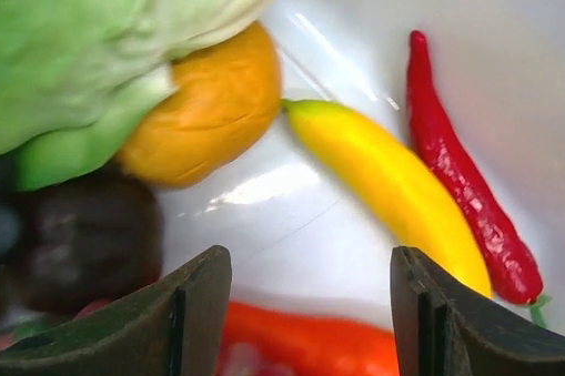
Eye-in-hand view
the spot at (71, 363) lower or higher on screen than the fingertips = lower
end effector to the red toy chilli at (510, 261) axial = 5.7 centimetres
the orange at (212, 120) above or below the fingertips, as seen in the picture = above
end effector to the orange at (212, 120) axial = 6.5 centimetres
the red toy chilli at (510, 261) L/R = right
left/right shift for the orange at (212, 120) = left by 3.9 centimetres
